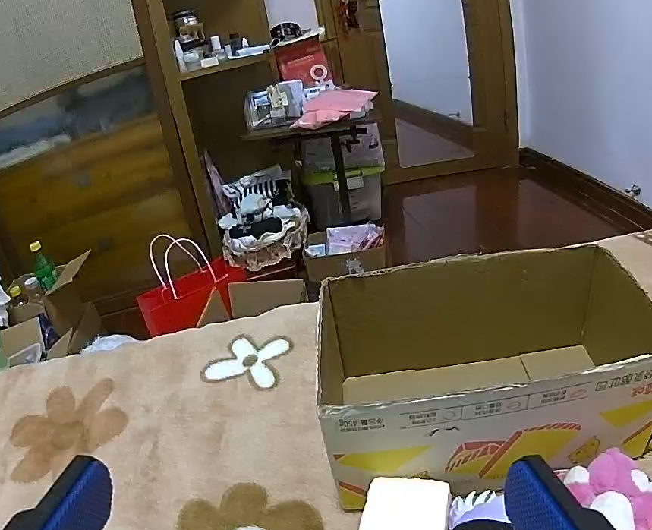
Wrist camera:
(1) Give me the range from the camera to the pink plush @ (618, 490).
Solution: 21.6 cm
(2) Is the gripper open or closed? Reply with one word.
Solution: Open
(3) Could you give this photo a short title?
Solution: Empty carton in a cluttered bedroom
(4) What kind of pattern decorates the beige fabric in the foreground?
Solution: White and brown flowers
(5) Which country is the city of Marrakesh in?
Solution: Morocco
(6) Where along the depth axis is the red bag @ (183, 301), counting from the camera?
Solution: 91.0 cm
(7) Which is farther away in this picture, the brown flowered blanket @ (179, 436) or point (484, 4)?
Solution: Point (484, 4)
